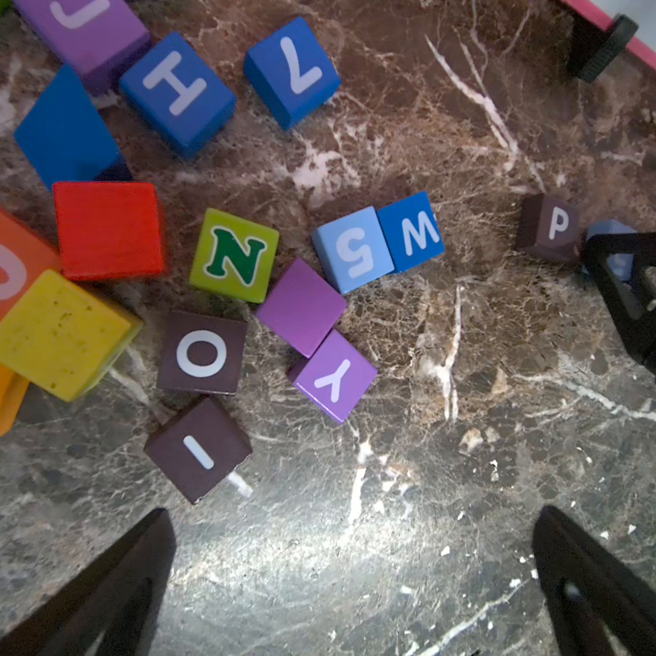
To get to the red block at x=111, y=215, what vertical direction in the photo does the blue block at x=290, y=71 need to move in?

down

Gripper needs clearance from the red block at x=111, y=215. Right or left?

right

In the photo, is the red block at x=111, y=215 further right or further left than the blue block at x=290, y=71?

left

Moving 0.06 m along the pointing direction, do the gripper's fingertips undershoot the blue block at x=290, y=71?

yes

